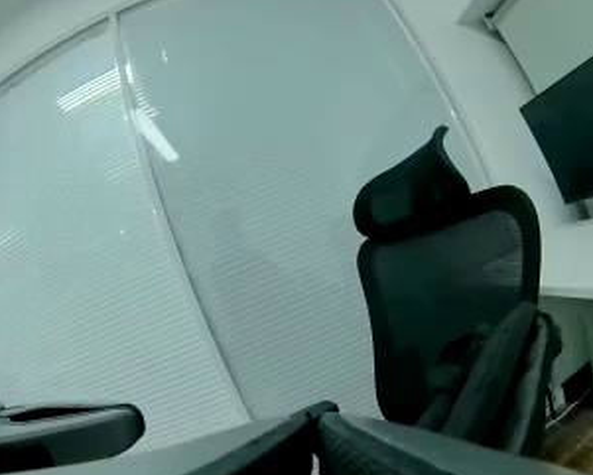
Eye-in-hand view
Operator: Quick sanity check: pixel <349, 391> more than 65 centimeters out from the camera? (yes/no)
Robot: Yes.
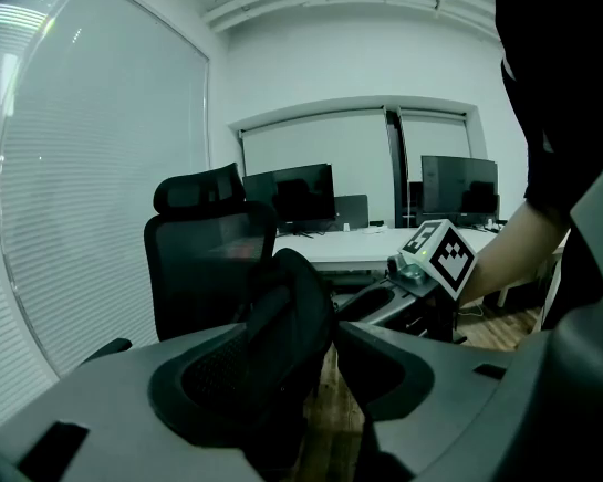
Operator: Quick sanity check: pixel <232, 138> more than 200 centimeters out from the camera? (yes/no)
Robot: No.
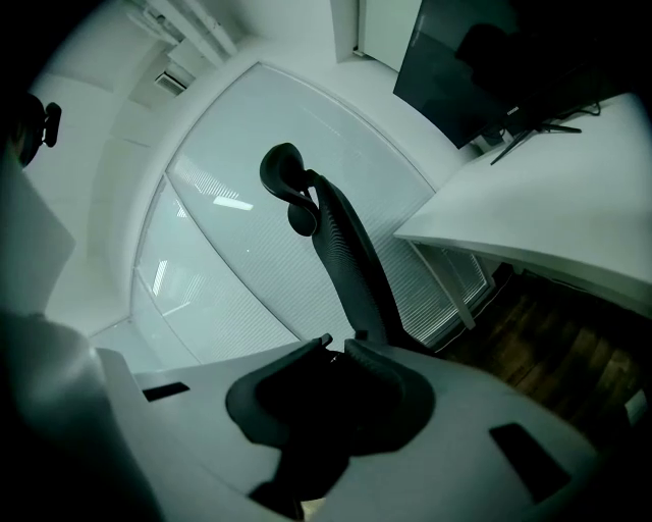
Operator: Quick sanity check: pixel <396, 301> more than 200 centimeters out from the camera? (yes/no)
Robot: No.
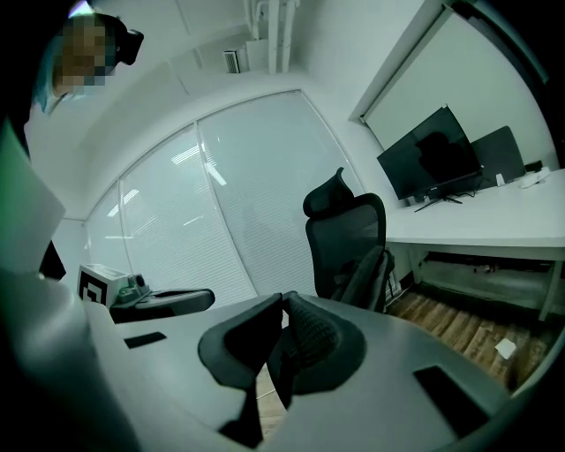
Operator: Quick sanity check: pixel <205, 159> more than 60 centimeters out from the camera? (yes/no)
Robot: Yes.
